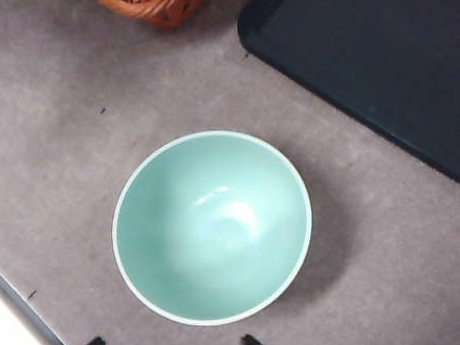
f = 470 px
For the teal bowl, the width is 4.5 inches.
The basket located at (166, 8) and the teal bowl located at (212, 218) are 5.9 inches apart.
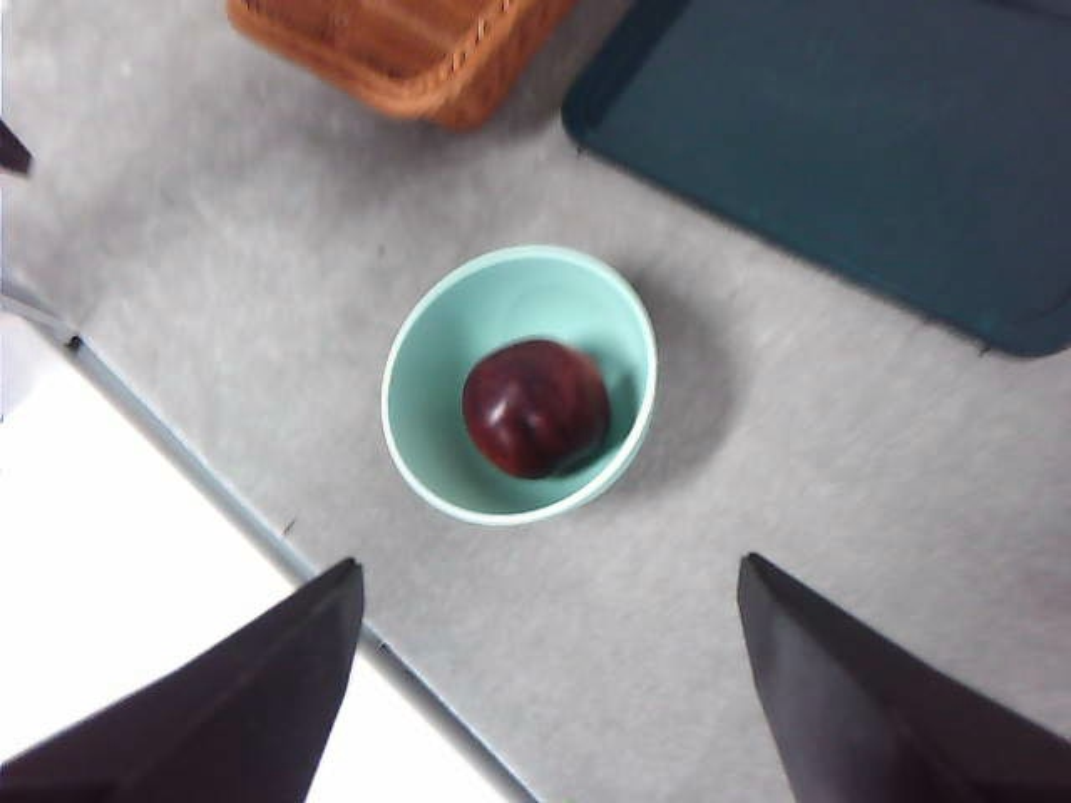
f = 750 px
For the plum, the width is 2.3 inches.
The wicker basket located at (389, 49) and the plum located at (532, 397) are 10.9 inches apart.
